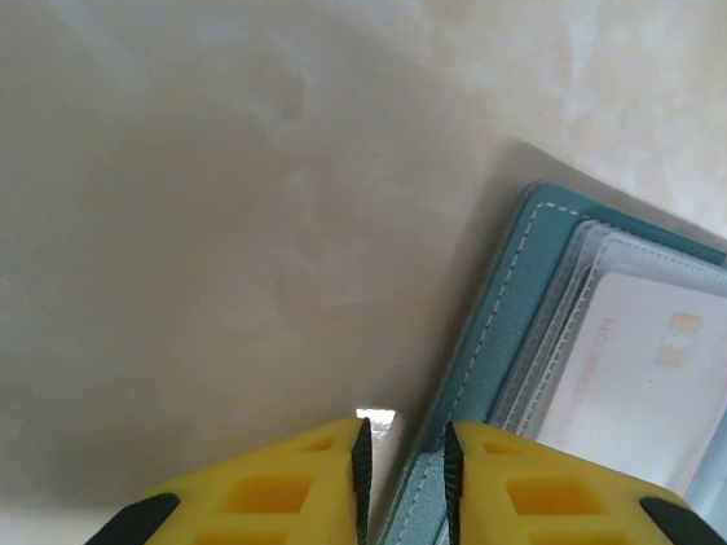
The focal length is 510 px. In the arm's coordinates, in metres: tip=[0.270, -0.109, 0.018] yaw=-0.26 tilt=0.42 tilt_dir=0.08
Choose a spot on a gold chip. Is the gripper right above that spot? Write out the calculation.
Gold chip: pixel (684, 324)
Where the gripper would land: (396, 422)
Error right in the image ≈ 0.060 m
Error up in the image ≈ 0.016 m
Image right, in the arm's axes = (cos(yaw), sin(yaw)) = (cos(-0.26), sin(-0.26)) = (0.966, -0.257)
Image up, in the arm's axes = (-sin(yaw), cos(yaw)) = (0.257, 0.966)
Move = error right * image right + error up * image up = 0.060 * (0.966, -0.257) + 0.016 * (0.257, 0.966) = (0.062, 0.000) m
Target = tip + move = (0.270, -0.109) + (0.062, 0.000) = (0.332, -0.109) m
Length of the move = sqrt(0.062^2 + 0.000^2) = 0.062 m
Lined up (within 0.02 m)? 0.062 >= 0.02, so no
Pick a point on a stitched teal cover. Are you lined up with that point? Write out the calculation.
Stitched teal cover: pixel (518, 319)
Where the gripper would land: (396, 422)
Error right in the image ≈ 0.021 m
Error up in the image ≈ 0.022 m
Image right, in the arm's axes = (cos(yaw), sin(yaw)) = (cos(-0.26), sin(-0.26)) = (0.966, -0.257)
Image up, in the arm's axes = (-sin(yaw), cos(yaw)) = (0.257, 0.966)
Move = error right * image right + error up * image up = 0.021 * (0.966, -0.257) + 0.022 * (0.257, 0.966) = (0.026, 0.016) m
Target = tip + move = (0.270, -0.109) + (0.026, 0.016) = (0.296, -0.093) m
Length of the move = sqrt(0.026^2 + 0.016^2) = 0.031 m
Lined up (within 0.02 m)? 0.031 >= 0.02, so no
